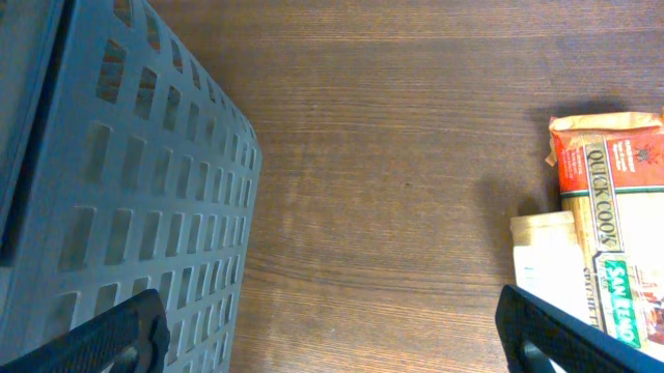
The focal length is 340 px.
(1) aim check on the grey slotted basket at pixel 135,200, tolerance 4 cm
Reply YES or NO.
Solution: NO
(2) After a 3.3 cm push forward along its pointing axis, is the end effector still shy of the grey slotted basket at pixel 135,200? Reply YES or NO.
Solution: YES
